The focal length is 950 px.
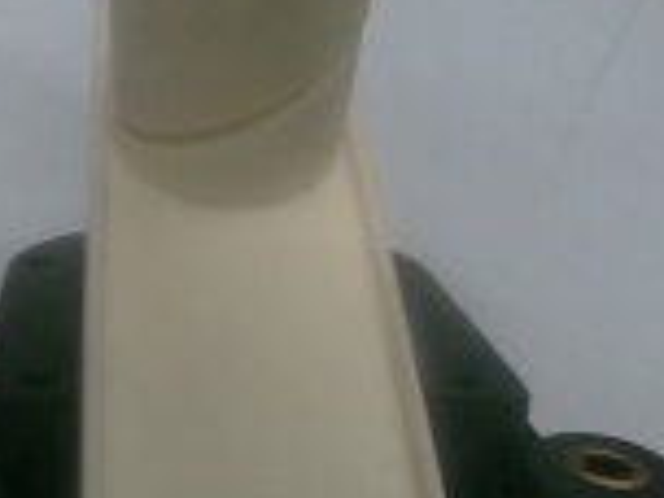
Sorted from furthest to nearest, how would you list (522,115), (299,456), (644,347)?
(522,115) > (644,347) > (299,456)

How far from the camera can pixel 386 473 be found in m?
0.078

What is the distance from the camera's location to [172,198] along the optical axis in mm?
92

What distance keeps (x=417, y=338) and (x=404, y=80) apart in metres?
0.183

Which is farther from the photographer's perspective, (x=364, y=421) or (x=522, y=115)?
(x=522, y=115)

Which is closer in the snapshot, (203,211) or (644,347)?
(203,211)

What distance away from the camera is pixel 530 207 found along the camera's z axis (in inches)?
9.62

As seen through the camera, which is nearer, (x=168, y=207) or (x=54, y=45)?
(x=168, y=207)

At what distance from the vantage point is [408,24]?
0.286m

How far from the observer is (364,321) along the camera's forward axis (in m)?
0.087

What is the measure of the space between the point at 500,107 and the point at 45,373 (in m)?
0.206

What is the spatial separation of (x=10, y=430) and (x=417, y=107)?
0.645 feet

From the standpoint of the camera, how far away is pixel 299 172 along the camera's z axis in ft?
0.311

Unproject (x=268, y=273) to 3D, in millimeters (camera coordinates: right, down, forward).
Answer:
(-6, 2, 89)

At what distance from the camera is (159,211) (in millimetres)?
91

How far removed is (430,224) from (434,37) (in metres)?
0.077

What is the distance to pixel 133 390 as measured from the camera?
0.079 meters

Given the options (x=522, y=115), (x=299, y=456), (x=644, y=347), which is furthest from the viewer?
(x=522, y=115)

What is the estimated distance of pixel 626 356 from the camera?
0.219 m

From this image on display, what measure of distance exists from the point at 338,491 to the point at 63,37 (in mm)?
194

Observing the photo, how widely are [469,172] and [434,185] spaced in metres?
0.012

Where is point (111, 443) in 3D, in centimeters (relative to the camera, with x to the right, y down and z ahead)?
(-1.8, 1.6, 7.6)

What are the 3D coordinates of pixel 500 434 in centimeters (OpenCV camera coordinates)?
(1.4, 1.6, 8.4)
